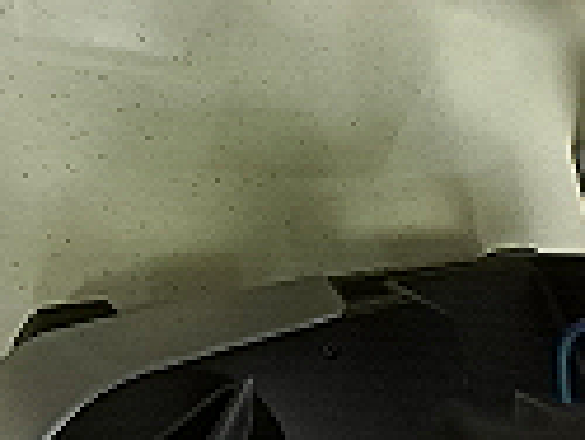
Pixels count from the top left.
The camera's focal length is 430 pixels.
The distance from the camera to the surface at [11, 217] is 41.6 cm.
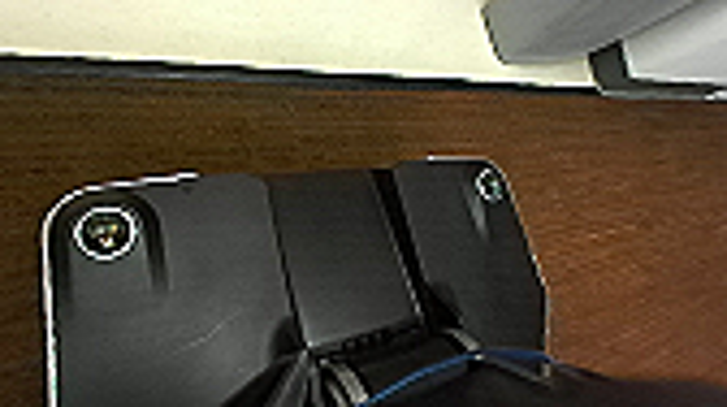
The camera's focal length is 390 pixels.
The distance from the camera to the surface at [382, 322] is 53.1 cm.
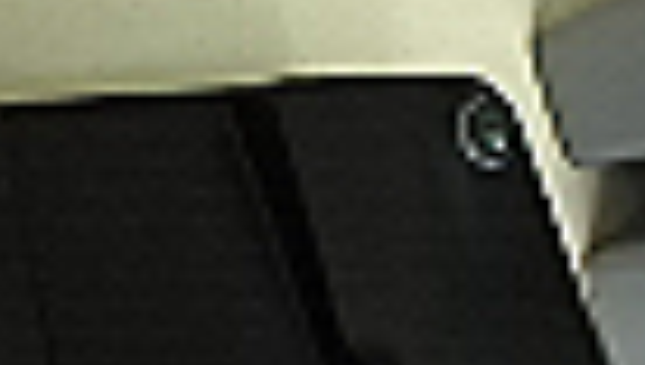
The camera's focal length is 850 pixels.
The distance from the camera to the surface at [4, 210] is 46.1 cm.
